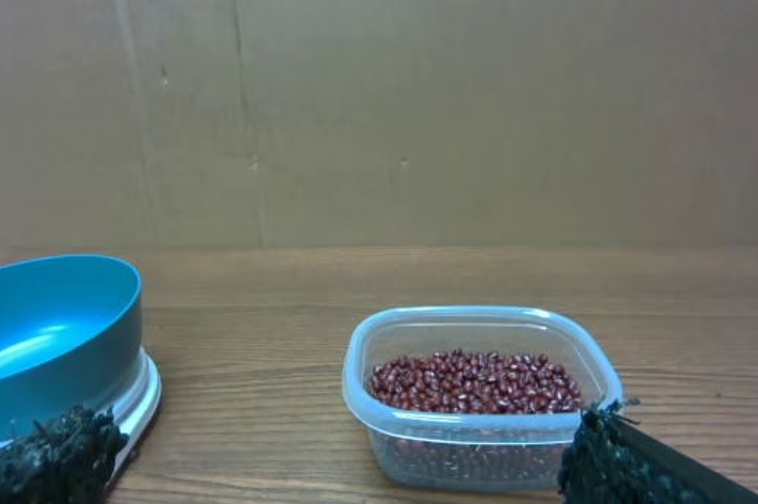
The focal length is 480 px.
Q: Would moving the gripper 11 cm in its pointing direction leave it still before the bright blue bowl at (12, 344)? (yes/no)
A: Yes.
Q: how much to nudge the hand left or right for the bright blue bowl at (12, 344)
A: Should be 27 cm left.
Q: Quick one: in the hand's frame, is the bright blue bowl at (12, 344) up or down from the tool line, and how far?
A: You'd move 14 cm down.
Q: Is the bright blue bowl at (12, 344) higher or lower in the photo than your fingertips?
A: The bright blue bowl at (12, 344) is higher in the photo.
